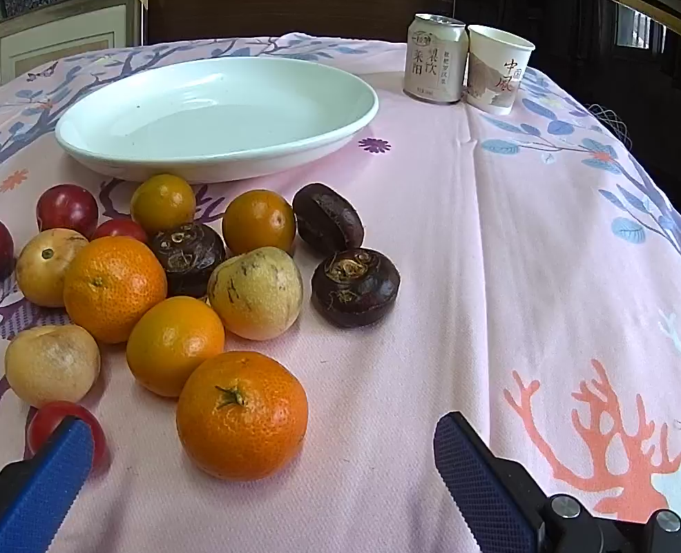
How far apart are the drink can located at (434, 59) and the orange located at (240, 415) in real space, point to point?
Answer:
39.8 centimetres
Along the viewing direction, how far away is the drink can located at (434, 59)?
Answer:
38.9 centimetres
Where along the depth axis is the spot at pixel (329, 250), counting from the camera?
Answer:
21.3 centimetres
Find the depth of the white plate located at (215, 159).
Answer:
21.9 centimetres
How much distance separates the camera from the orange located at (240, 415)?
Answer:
12.0 centimetres
